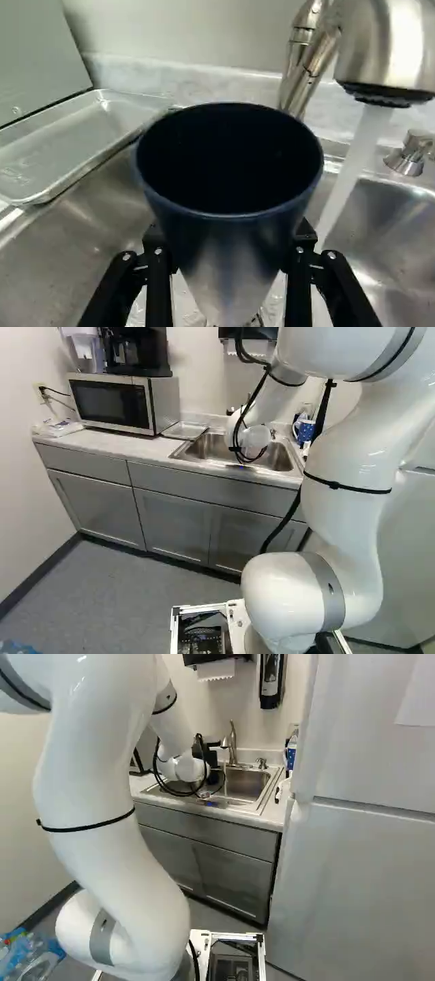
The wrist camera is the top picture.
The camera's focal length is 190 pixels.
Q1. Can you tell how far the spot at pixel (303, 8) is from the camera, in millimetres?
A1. 218

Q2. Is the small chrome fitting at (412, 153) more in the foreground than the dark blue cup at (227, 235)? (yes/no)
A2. no

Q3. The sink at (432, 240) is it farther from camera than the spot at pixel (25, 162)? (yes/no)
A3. no

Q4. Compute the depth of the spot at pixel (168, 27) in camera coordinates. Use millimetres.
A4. 385

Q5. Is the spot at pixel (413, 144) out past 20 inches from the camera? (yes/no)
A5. no

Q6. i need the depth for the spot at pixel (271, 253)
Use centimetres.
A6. 7.7

